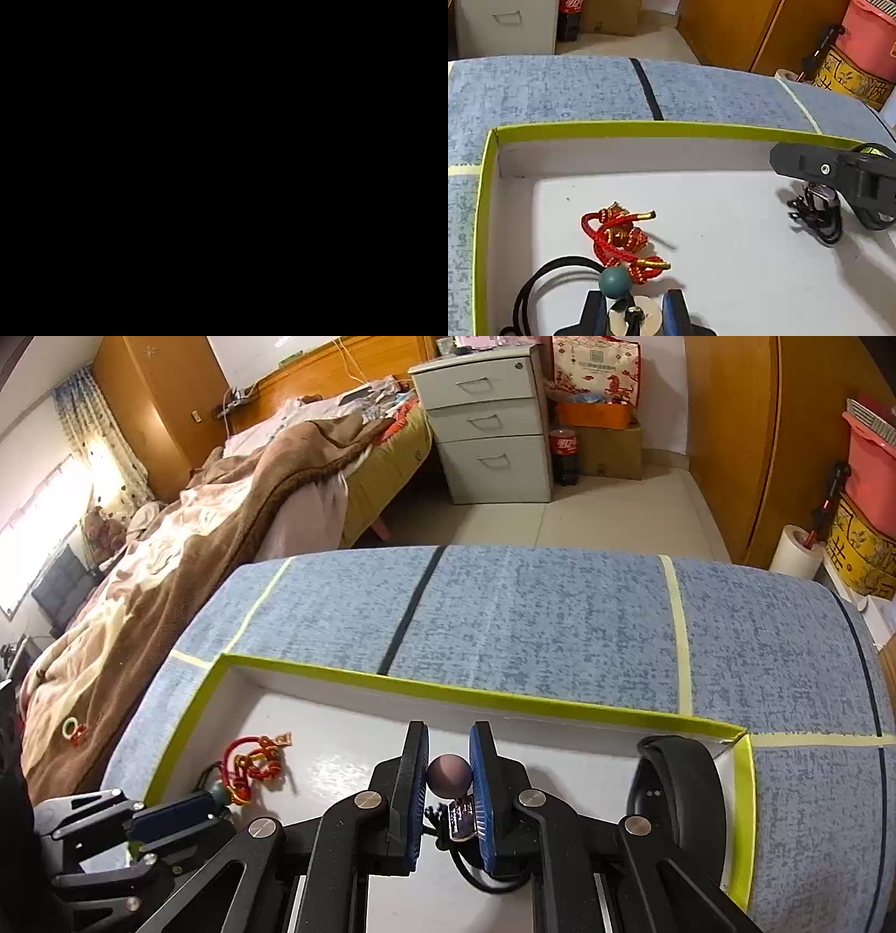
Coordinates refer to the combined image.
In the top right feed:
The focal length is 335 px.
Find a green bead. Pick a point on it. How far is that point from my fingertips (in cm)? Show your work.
Where the fingertips would meet: pixel (632, 302), depth: about 13.1 cm
Green bead: pixel (615, 281), depth: about 11.9 cm
Ahead = object depth - fingertip depth = 11.9 - 13.1 = -1.2 cm
Right of the fingertips: about -0.6 cm
Down from the fingertips: about -1.1 cm
Distance = sqrt(ahead^2 + right^2 + down^2) = sqrt((-1.2)^2 + (-0.6)^2 + (-1.1)^2) = 1.7 cm
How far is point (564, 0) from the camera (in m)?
1.108
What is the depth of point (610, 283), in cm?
11.9
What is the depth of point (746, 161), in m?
0.201
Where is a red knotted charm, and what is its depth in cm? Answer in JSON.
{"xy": [619, 240], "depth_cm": 14.6}
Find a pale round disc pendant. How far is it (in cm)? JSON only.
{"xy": [635, 321], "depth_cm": 11.7}
